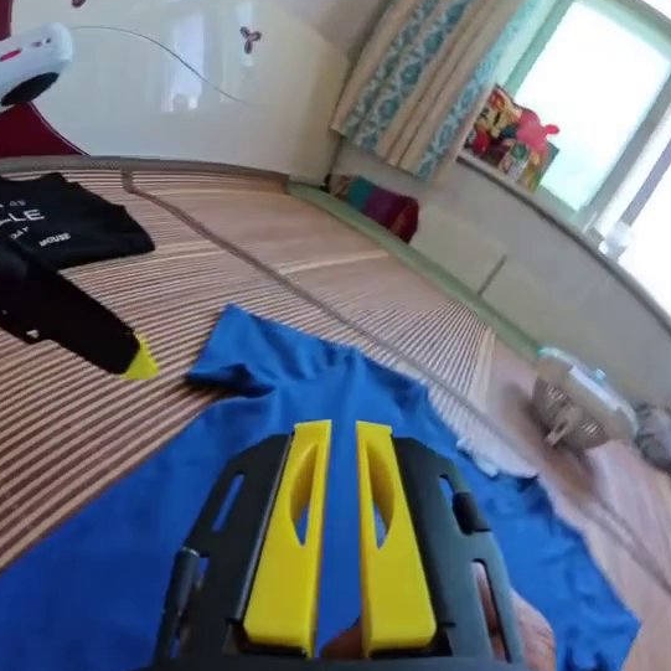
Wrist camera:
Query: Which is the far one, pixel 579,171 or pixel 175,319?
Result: Pixel 579,171
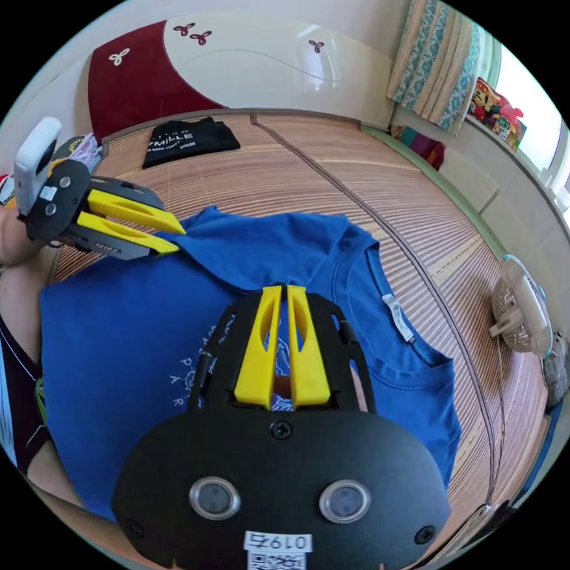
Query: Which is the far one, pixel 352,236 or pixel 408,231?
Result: Pixel 408,231
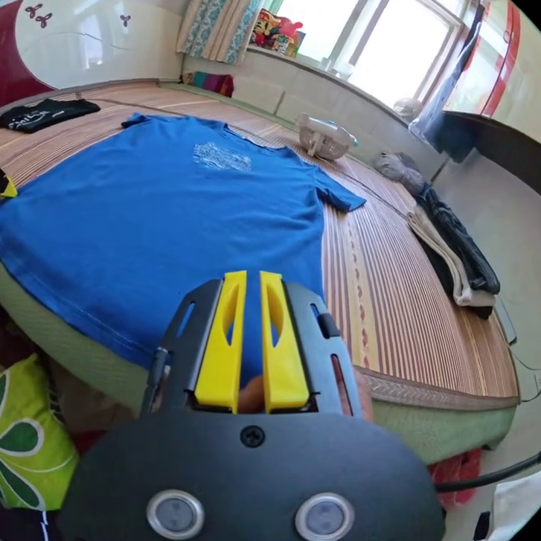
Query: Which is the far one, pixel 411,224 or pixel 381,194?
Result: Pixel 381,194
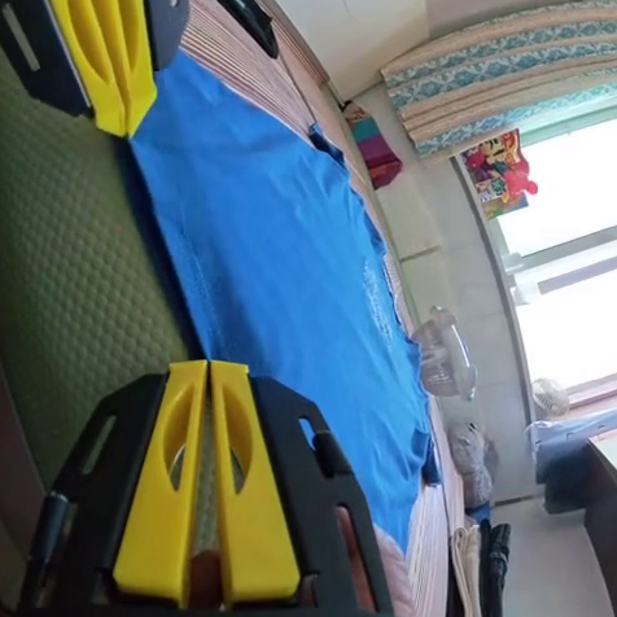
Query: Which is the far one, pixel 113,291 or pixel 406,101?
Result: Pixel 406,101
